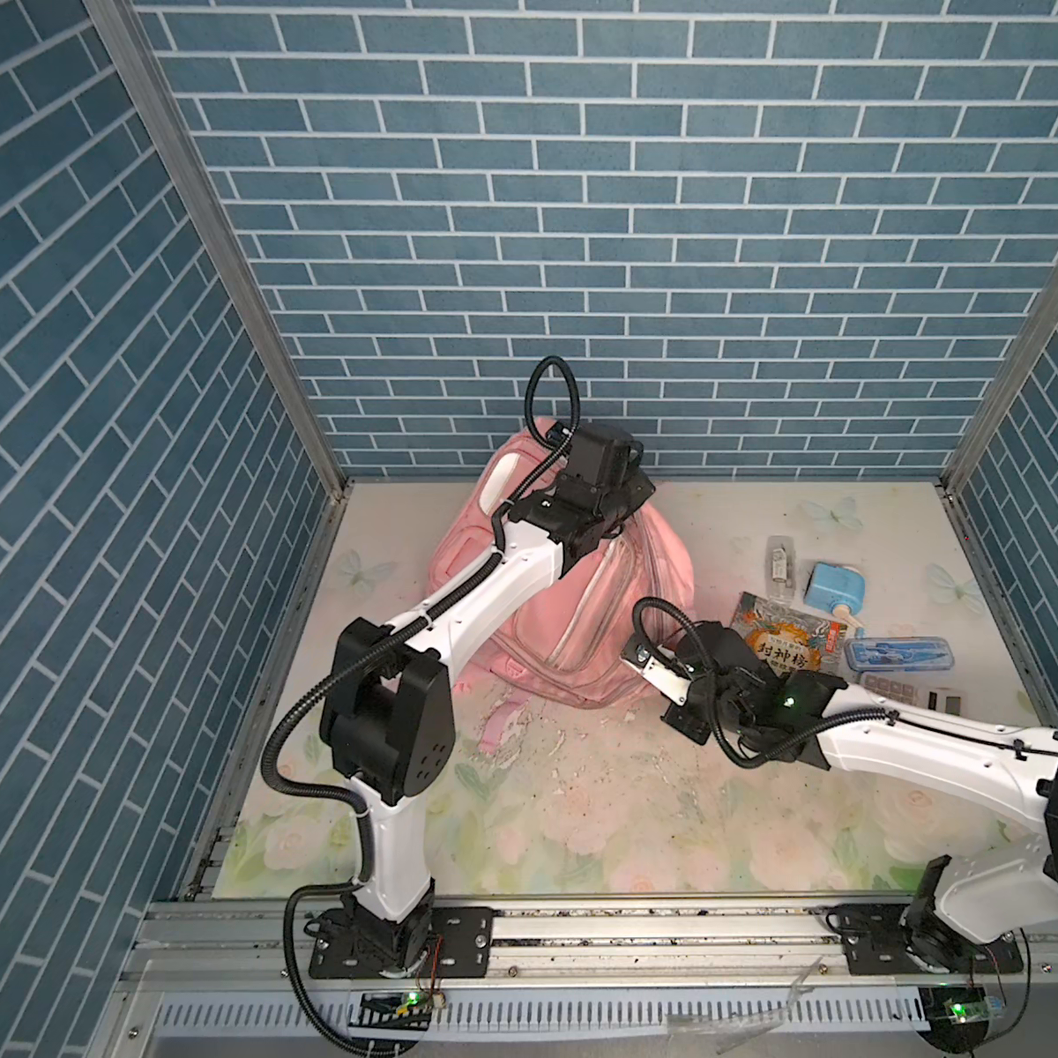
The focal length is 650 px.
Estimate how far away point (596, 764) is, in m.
0.892
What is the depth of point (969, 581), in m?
1.104
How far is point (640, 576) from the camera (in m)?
0.881
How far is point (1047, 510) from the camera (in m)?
1.012
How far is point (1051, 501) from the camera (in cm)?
99.9
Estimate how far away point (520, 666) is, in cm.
94.3
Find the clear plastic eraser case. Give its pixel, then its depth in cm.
(782, 550), 111.6 cm
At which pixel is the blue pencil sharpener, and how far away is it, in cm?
(830, 585), 102.5 cm
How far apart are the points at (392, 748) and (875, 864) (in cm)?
63.7
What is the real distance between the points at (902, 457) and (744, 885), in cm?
83.0
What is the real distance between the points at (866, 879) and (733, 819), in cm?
17.2
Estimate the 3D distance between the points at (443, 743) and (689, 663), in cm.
24.5
